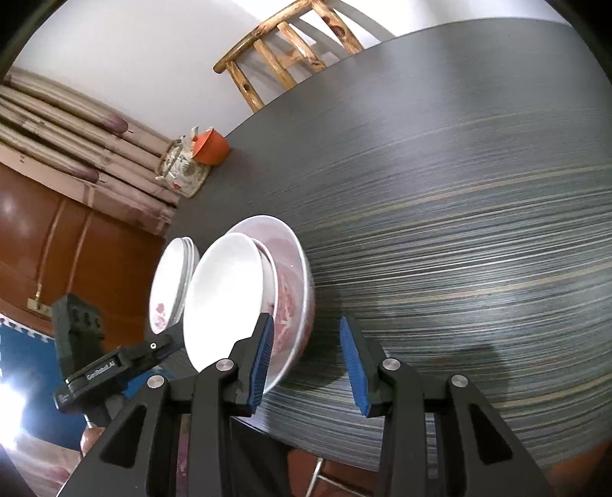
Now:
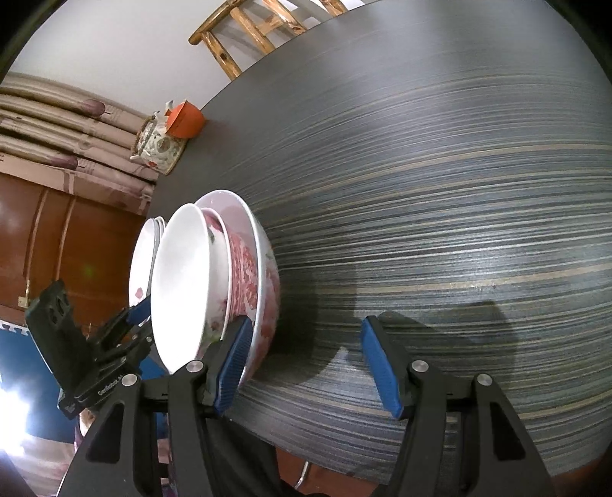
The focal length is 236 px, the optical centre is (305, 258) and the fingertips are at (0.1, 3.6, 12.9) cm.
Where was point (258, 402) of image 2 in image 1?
[282, 407]
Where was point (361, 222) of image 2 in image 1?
[378, 248]
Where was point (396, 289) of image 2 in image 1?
[408, 300]
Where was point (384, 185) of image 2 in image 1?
[397, 217]
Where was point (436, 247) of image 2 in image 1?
[440, 266]
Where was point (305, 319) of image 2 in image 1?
[329, 328]
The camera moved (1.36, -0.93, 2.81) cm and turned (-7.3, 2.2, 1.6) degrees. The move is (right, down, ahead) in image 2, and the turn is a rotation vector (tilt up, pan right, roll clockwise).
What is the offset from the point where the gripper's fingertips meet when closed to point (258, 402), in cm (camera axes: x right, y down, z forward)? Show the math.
Match in image 1: (282, 407)
Lens distortion: large, but it mostly cancels out here
Corrected for the turn = (282, 407) rotated by (7.3, -2.2, -1.6) degrees = (278, 369)
Parallax in y = 369 - 402 = -33 px
Pixels from centre = 369 - 258 = 111 px
Depth = (focal length × move down - pixels from centre × move ahead) / parallax = (236 × (-0.93) - 111 × 2.81) / (-33) = (-219.48 - 311.91) / (-33) = -531.39 / (-33) = 16.1 cm
Right of the camera ≈ -3.7 cm
Down from the camera ≈ 11.5 cm
Offset = (right, down, depth) - fingertips = (-3.7, 11.5, 16.1) - (0.1, 3.6, 12.9) = (-3.8, 7.9, 3.2) cm
Between the fingers? no
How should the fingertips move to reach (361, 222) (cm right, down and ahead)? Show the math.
Match in image 1: (378, 248)
Lens distortion: small
Corrected for the turn = (378, 248) rotated by (7.3, -2.2, -1.6) degrees = (368, 216)
Parallax in x = 368 - 361 = 7 px, too small to triangulate
Depth ≈ 14.6 cm
Right of the camera ≈ 3.6 cm
Down from the camera ≈ -2.3 cm
Offset = (right, down, depth) - fingertips = (3.6, -2.3, 14.6) - (0.1, 3.6, 12.9) = (3.5, -5.9, 1.7) cm
Between the fingers? no
